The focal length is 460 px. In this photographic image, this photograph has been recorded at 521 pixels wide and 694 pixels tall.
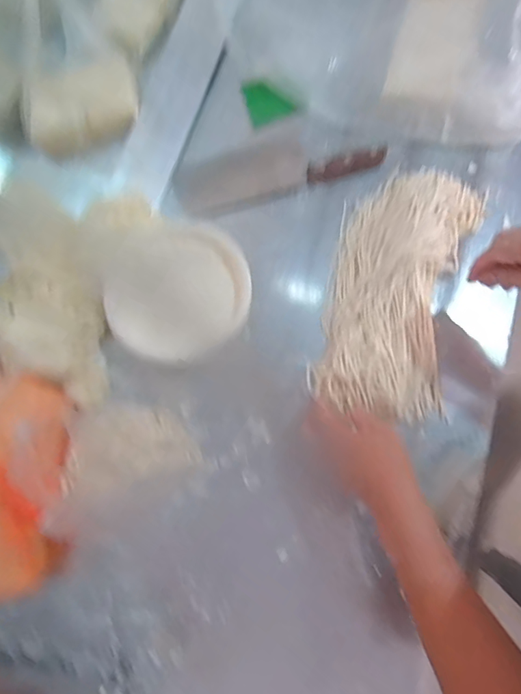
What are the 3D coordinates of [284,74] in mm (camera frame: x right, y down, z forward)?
(37, -428, 725)

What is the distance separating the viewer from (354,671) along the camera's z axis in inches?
21.96

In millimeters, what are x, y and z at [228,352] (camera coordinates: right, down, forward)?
(-43, 7, 629)

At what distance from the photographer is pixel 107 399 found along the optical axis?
637 millimetres

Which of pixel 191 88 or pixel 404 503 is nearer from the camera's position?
pixel 404 503

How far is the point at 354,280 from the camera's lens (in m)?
0.648

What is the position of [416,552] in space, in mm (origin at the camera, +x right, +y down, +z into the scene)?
(143, 188, 422)

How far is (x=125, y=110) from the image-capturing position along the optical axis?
2.452 feet

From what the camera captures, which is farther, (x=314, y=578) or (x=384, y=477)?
(x=314, y=578)

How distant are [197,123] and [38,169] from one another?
27.4cm

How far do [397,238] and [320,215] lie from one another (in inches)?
5.12

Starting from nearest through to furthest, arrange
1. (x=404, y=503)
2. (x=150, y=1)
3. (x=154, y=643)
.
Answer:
(x=404, y=503) → (x=154, y=643) → (x=150, y=1)

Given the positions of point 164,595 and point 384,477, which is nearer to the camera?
point 384,477

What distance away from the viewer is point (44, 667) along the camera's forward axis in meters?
0.570

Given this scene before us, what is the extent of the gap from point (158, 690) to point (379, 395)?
446 mm

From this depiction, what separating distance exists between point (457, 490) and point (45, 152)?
31.16 inches

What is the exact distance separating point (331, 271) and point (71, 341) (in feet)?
1.244

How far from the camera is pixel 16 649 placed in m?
0.583

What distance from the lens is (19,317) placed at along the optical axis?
62.5 cm

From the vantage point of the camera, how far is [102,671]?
56.7 centimetres

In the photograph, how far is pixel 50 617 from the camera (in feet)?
1.947

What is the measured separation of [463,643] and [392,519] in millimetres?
110

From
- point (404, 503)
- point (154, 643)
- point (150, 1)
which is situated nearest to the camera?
point (404, 503)
